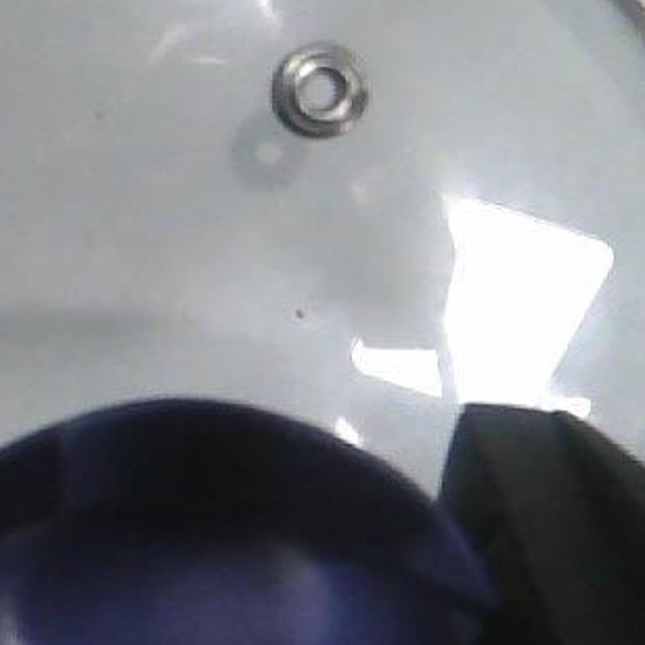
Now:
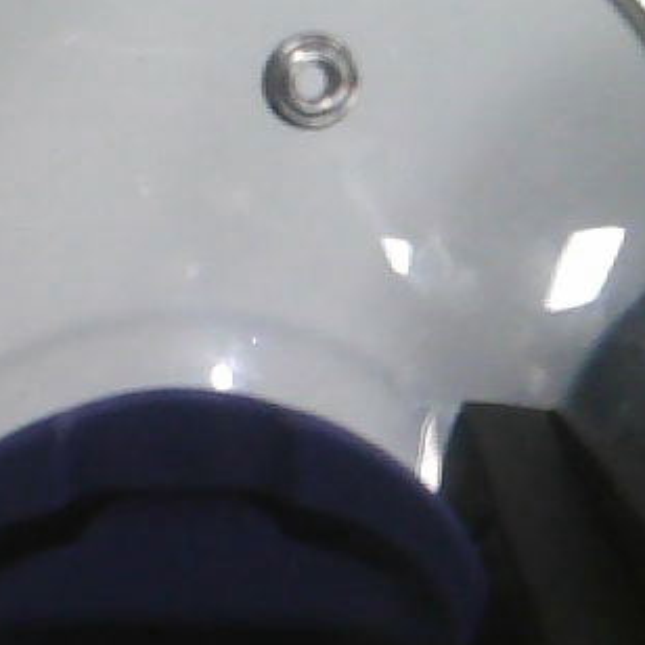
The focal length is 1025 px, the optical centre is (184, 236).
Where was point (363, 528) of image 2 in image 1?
on the gripper
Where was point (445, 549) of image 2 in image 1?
on the gripper
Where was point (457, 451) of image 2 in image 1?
on the gripper
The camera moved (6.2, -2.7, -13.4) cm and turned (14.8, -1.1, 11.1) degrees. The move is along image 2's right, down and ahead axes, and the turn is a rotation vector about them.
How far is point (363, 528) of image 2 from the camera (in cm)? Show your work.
Match in image 1: it moves with the camera, so can't triangulate
Estimated depth ≈ 9.0 cm
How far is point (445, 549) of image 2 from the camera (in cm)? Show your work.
Match in image 1: it moves with the camera, so can't triangulate
Estimated depth ≈ 9.0 cm
